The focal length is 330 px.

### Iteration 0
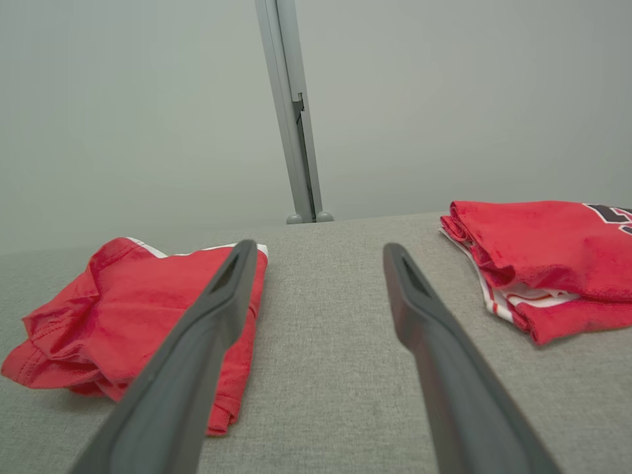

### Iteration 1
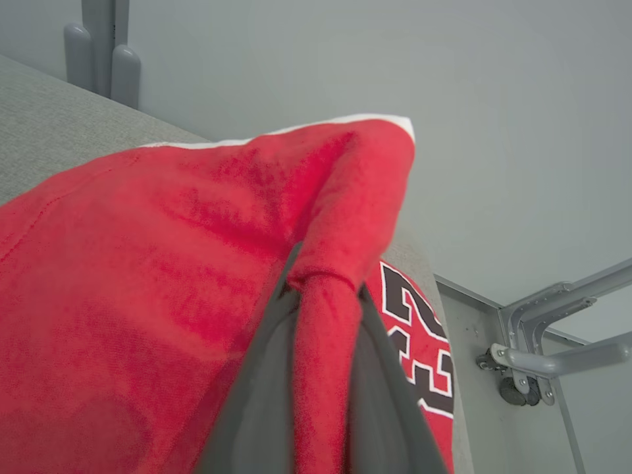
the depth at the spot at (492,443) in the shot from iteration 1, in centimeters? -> About 64.1 cm.
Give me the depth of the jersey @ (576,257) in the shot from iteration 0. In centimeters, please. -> 23.2 cm or so.
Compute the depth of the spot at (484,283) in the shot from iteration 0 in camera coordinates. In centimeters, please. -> The spot at (484,283) in the shot from iteration 0 sits about 26.8 cm away.
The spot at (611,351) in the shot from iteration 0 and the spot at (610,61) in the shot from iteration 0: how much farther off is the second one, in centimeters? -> The gap is 31.8 cm.
